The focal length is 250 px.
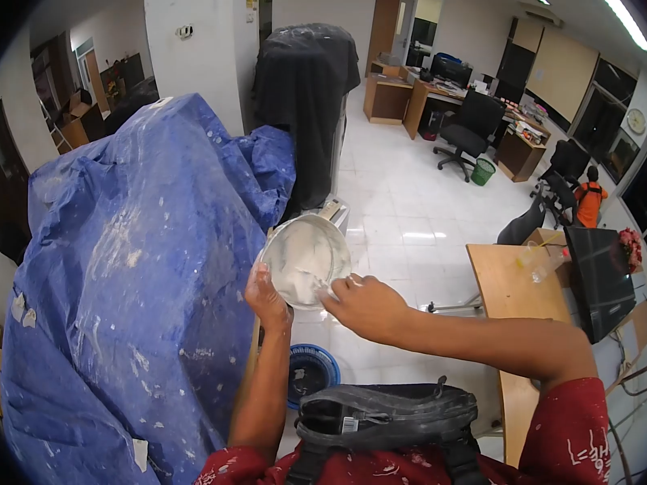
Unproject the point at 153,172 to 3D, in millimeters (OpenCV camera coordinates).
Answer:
(-496, -204, 581)

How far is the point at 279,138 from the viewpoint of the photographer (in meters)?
1.085

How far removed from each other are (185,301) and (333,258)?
327mm

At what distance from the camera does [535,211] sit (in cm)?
122.3

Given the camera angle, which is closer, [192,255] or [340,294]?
[340,294]

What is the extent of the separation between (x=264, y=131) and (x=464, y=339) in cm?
113.8

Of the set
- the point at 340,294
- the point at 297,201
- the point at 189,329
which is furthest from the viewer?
the point at 297,201

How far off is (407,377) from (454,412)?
1.317 metres

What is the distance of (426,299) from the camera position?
155.0 centimetres

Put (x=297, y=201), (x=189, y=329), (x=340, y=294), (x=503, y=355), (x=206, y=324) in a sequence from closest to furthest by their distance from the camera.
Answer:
(x=503, y=355) → (x=340, y=294) → (x=189, y=329) → (x=206, y=324) → (x=297, y=201)

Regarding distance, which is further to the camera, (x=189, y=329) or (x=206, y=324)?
(x=206, y=324)

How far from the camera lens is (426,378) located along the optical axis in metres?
1.296

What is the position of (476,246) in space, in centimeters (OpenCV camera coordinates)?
(63.8, 1.7, 90.4)

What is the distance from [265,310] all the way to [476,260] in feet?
2.897

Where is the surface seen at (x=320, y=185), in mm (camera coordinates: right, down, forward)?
(-18, -302, 1292)

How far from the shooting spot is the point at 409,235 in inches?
75.37

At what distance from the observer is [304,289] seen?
0.452 m

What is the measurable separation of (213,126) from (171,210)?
1.359 feet

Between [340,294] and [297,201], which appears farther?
[297,201]

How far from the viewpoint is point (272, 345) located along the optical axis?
0.380 meters

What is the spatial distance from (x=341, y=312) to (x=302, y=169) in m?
0.940

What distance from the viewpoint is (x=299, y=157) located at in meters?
1.116

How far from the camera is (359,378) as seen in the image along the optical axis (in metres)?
1.292
